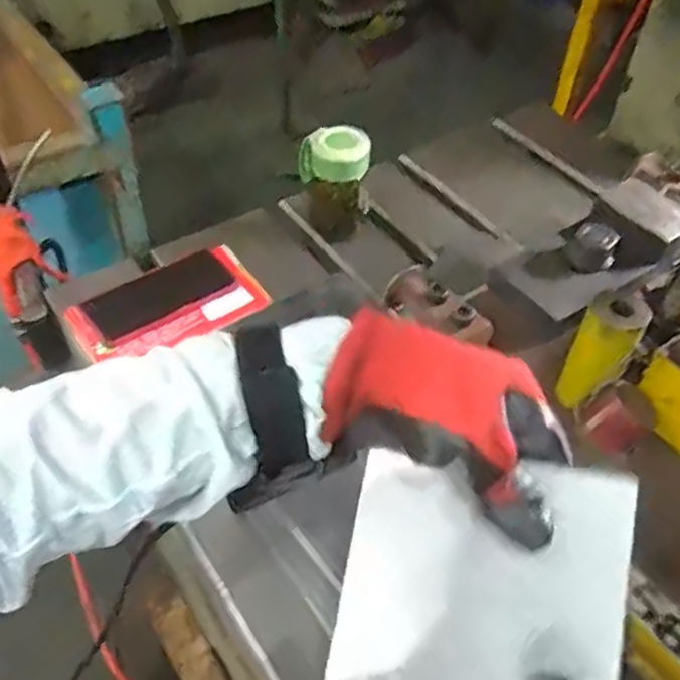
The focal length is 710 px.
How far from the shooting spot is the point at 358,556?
1.072ft

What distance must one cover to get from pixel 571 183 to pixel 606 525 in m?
0.836

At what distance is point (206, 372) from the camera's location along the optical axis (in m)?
0.305

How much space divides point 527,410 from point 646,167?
51.0 centimetres

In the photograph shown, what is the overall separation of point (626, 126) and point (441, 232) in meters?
0.306

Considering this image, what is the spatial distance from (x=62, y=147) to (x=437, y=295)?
2.205 ft

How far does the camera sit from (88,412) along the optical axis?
295mm

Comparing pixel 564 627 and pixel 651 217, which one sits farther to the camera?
pixel 651 217

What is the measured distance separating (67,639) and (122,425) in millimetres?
1413

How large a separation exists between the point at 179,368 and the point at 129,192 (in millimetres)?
859

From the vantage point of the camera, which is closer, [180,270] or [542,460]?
[542,460]

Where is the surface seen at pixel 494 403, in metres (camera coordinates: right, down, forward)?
(0.066, 0.027, 0.305)

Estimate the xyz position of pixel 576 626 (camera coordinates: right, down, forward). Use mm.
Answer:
(99, 120, 297)

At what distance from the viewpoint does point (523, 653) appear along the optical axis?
0.987 ft

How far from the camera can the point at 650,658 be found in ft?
1.685

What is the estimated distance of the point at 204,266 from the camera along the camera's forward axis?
0.818 meters

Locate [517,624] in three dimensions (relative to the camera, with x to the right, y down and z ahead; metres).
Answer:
(0.077, 0.123, 0.305)

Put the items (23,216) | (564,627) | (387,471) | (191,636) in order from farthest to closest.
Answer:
(191,636)
(23,216)
(387,471)
(564,627)

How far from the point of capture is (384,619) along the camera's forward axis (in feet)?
1.045

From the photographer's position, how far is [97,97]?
3.331 feet

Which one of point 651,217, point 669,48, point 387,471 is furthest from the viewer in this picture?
point 669,48

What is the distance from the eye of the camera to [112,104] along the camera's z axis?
1006mm

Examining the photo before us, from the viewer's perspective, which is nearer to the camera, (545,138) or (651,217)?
(651,217)
